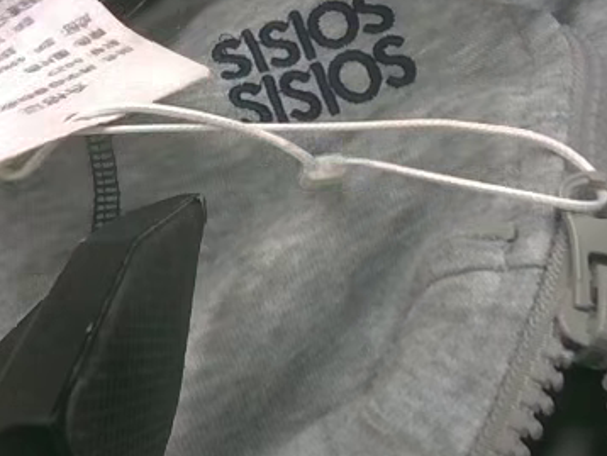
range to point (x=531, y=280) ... 0.091 m
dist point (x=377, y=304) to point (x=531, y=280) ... 0.028 m
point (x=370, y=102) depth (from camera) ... 0.133 m
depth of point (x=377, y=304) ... 0.111 m
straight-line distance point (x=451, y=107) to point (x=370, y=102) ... 0.017 m
